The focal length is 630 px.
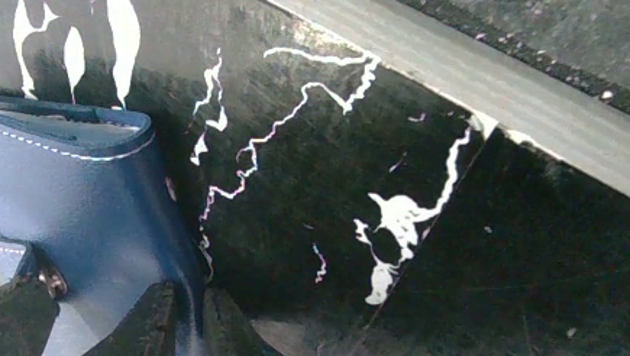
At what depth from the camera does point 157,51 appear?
0.383ft

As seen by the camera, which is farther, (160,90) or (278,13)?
(160,90)

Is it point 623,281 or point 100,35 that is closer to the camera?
point 623,281

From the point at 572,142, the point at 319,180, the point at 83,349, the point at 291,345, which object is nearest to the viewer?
the point at 572,142

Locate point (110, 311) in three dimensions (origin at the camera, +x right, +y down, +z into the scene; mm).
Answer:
(-54, 35, 157)

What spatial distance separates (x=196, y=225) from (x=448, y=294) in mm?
57

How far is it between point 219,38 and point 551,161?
5.4cm

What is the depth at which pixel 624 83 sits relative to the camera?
0.288 feet

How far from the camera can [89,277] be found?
5.95 inches

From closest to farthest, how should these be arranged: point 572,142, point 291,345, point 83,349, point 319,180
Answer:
1. point 572,142
2. point 319,180
3. point 291,345
4. point 83,349

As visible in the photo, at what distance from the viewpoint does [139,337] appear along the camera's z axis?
0.10 metres

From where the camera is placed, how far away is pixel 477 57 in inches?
3.68

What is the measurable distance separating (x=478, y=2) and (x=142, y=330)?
73 mm

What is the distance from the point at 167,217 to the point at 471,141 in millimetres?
66

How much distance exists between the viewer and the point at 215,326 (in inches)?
4.45

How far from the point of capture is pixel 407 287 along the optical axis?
0.362 ft

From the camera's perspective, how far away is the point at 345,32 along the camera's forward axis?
0.10 m

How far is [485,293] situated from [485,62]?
3.5 centimetres

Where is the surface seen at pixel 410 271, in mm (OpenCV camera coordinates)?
(15, 16, 108)

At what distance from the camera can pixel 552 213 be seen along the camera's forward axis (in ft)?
0.29

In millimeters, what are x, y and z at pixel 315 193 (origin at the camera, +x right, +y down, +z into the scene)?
(0, 3, 112)

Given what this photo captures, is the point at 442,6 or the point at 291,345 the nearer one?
the point at 442,6
